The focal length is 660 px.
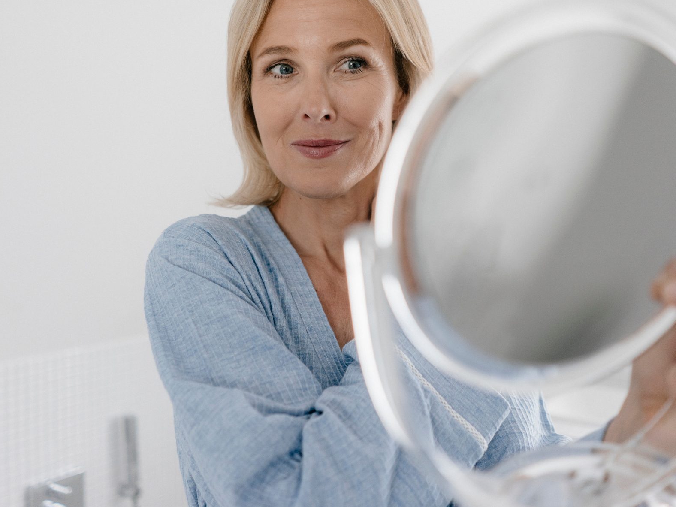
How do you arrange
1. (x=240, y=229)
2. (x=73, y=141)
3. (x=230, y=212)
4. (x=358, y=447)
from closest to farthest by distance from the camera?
(x=358, y=447) < (x=240, y=229) < (x=73, y=141) < (x=230, y=212)

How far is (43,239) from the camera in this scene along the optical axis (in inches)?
42.6

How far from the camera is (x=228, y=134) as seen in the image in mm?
1398

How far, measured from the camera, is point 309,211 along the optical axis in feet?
2.36

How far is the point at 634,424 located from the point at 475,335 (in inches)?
4.4

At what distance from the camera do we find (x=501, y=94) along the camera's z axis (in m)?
0.26

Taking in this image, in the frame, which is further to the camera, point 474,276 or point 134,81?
point 134,81

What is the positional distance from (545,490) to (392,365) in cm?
9

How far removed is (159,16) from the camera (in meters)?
1.19

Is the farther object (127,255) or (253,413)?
(127,255)

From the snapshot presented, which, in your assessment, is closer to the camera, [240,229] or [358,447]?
[358,447]

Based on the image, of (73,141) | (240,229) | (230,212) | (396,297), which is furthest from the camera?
(230,212)

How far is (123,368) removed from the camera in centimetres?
129

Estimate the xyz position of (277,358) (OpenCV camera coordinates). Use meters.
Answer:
(-0.05, 0.08, 0.49)

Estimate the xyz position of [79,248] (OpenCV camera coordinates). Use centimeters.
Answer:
(-45, -1, 115)

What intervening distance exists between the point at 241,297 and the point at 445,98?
13.7 inches

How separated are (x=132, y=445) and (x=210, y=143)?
0.62 m

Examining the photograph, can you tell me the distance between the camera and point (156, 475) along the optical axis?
137 cm

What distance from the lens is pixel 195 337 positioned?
1.63 ft

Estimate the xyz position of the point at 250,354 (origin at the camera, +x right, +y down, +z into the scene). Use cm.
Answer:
(-6, 7, 49)

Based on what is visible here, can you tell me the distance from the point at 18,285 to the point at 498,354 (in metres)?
0.97

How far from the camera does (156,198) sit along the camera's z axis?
1.28 meters

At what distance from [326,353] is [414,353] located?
5.9 inches
